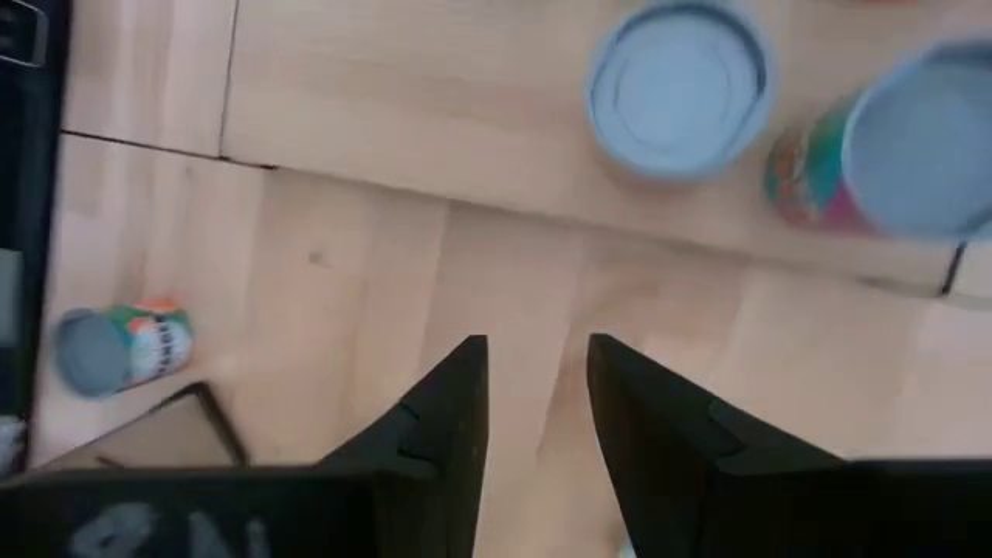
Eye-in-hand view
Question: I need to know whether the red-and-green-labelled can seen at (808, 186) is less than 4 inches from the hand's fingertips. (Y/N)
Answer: N.

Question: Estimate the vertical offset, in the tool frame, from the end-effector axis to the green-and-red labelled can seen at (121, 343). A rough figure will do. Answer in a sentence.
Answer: You'd move 4 inches down.

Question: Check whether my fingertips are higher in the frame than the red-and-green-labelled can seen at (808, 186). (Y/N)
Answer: N.

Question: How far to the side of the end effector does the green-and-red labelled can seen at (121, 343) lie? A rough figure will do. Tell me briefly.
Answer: 10 inches to the left or so.

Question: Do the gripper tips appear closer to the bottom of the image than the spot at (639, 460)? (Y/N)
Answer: N.

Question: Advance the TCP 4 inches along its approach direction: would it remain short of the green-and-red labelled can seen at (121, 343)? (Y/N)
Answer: Y.

